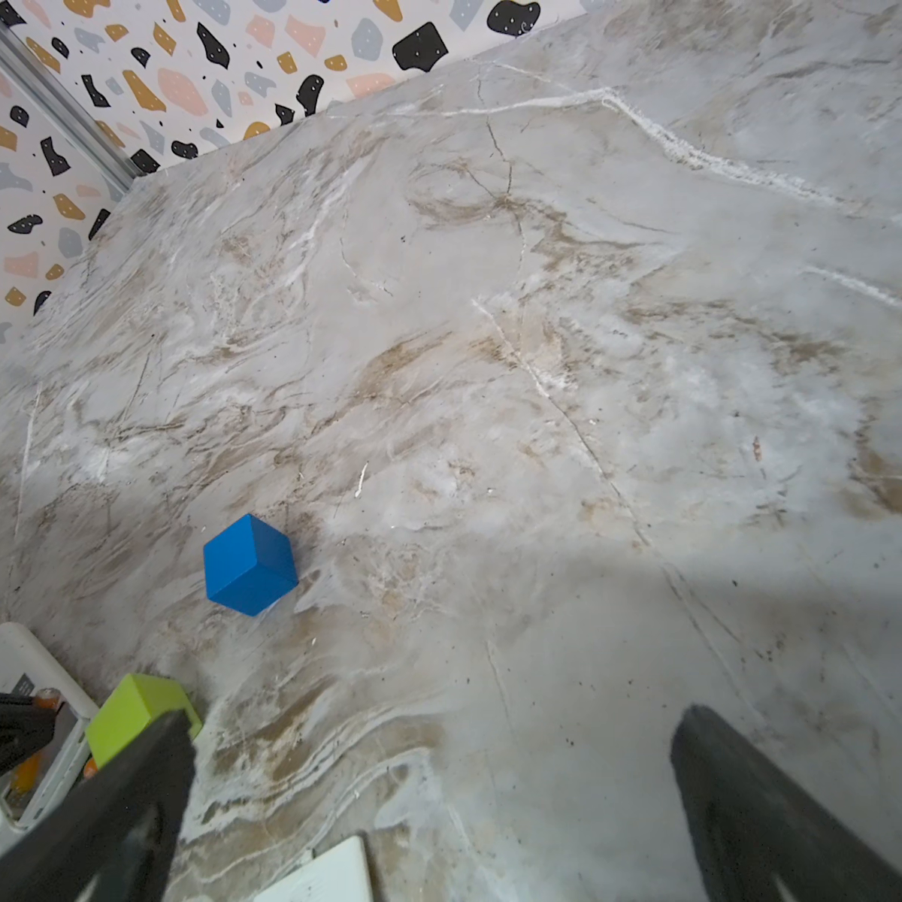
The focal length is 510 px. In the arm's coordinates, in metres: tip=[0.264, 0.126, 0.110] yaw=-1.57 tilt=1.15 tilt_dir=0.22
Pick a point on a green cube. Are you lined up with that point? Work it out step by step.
Green cube: at (143, 697)
Where the gripper would land if lowered vertically: (557, 779)
Error right in the picture ~ -0.172 m
Error up in the picture ~ 0.035 m
Picture right, in the arm's axes = (cos(yaw), sin(yaw)) = (cos(-1.57), sin(-1.57)) = (0.001, -1.000)
Picture up, in the arm's axes = (-sin(yaw), cos(yaw)) = (1.000, 0.001)
Move = error right * picture right + error up * picture up = -0.172 * (0.001, -1.000) + 0.035 * (1.000, 0.001) = (0.035, 0.172) m
New position = tip + move = (0.264, 0.126) + (0.035, 0.172) = (0.299, 0.298) m
Length of the move = sqrt(0.035**2 + 0.172**2) = 0.176 m
Lined up (within 0.02 m)? 0.176 >= 0.02, so no
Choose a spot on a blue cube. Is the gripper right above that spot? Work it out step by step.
Blue cube: at (248, 555)
Where the gripper would land if lowered vertically: (557, 779)
Error right in the picture ~ -0.123 m
Error up in the picture ~ 0.086 m
Picture right, in the arm's axes = (cos(yaw), sin(yaw)) = (cos(-1.57), sin(-1.57)) = (0.001, -1.000)
Picture up, in the arm's axes = (-sin(yaw), cos(yaw)) = (1.000, 0.001)
Move = error right * picture right + error up * picture up = -0.123 * (0.001, -1.000) + 0.086 * (1.000, 0.001) = (0.086, 0.123) m
New position = tip + move = (0.264, 0.126) + (0.086, 0.123) = (0.350, 0.249) m
Length of the move = sqrt(0.086**2 + 0.123**2) = 0.150 m
Lined up (within 0.02 m)? 0.150 >= 0.02, so no
